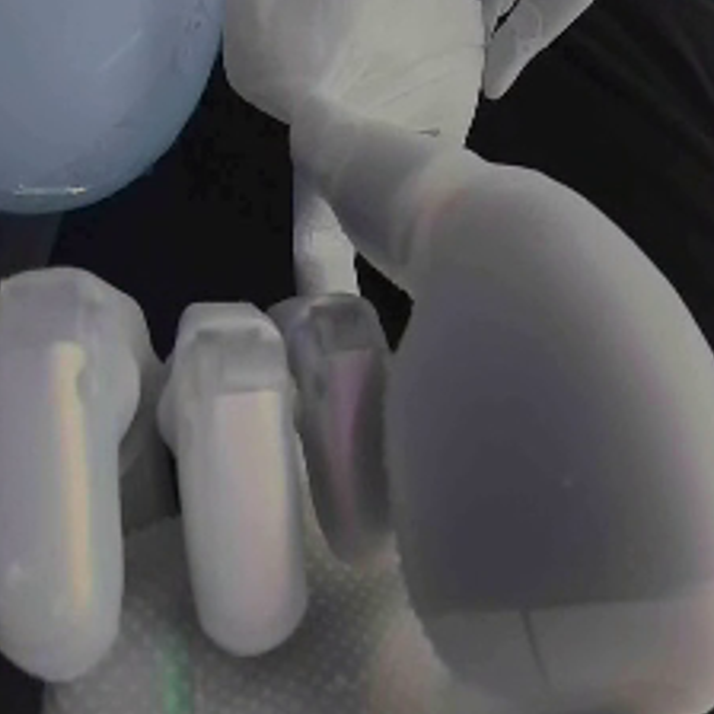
Query: How do the spot at pixel x=68, y=106 and the spot at pixel x=508, y=154 compare, which is closer to the camera?
A) the spot at pixel x=68, y=106 B) the spot at pixel x=508, y=154
Result: A
Query: How do the spot at pixel x=36, y=183 and the spot at pixel x=492, y=151 compare, which is closer to the camera?
A) the spot at pixel x=36, y=183 B) the spot at pixel x=492, y=151
Result: A
Query: How do the spot at pixel x=180, y=62 and the spot at pixel x=30, y=148 compare, which is closer to the camera?
A) the spot at pixel x=180, y=62 B) the spot at pixel x=30, y=148
Result: B
Query: Tell me if the spot at pixel x=176, y=27 is nearer to the camera than 0.3 meters.
A) Yes B) No
Result: A
Query: how far is the spot at pixel x=36, y=183 from the spot at pixel x=30, y=148 in real life
(Unit: meters)
Result: 0.016 meters
Query: Roughly how far is the spot at pixel x=176, y=27 from the spot at pixel x=68, y=106 in the actual scene?
A) 0.047 meters B) 0.034 meters C) 0.017 meters D) 0.024 meters
Result: A
